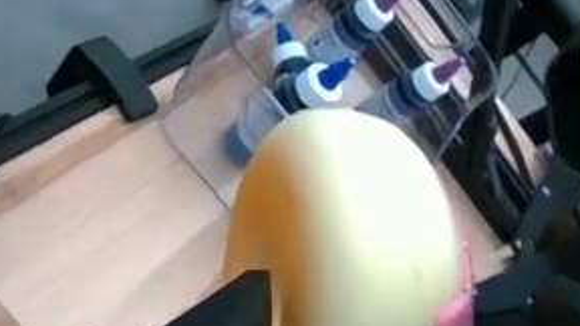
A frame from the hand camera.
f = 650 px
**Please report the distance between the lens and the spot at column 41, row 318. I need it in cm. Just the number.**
35.2

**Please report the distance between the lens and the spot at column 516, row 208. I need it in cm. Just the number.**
65.5

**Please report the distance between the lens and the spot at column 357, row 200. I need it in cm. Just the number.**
10.6

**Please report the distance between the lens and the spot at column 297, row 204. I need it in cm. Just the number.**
11.1

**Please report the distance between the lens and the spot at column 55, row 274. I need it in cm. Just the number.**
36.6

